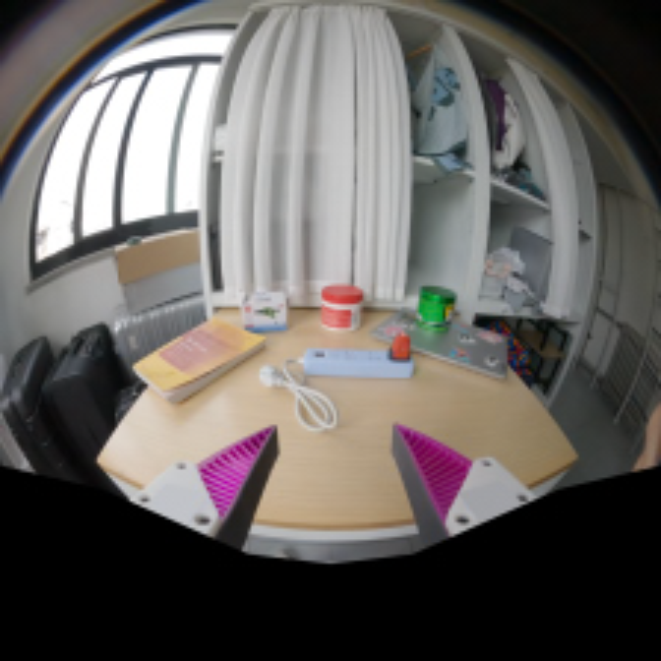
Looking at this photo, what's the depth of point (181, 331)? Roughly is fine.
0.81 metres
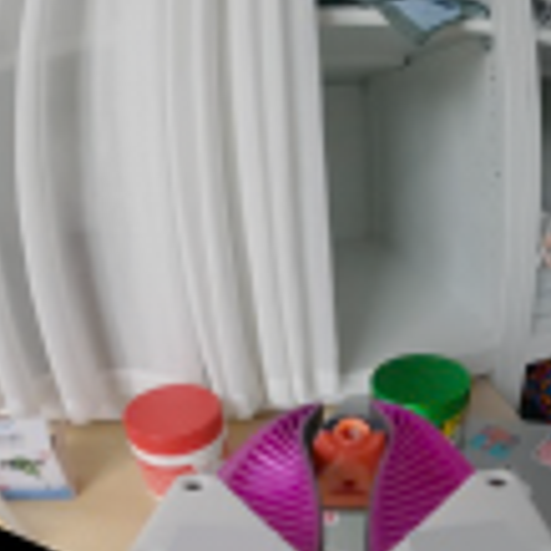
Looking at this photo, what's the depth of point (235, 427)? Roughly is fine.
0.50 metres
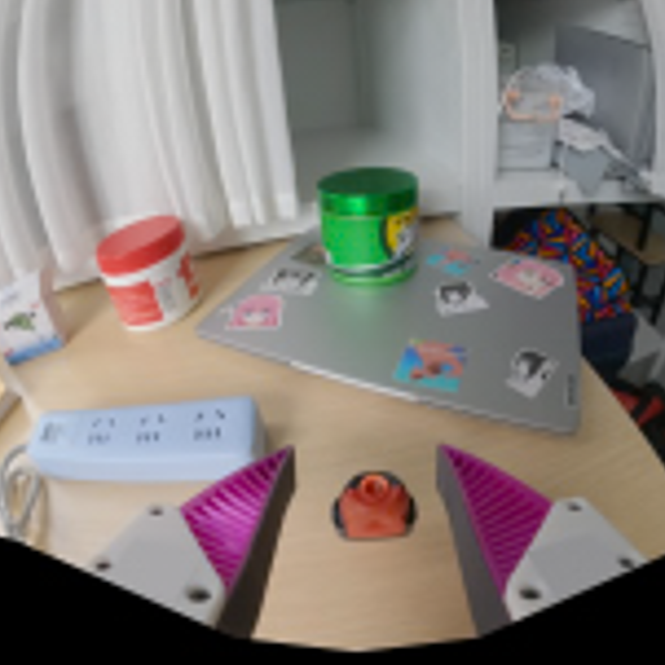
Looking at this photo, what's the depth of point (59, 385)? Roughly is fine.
0.31 metres
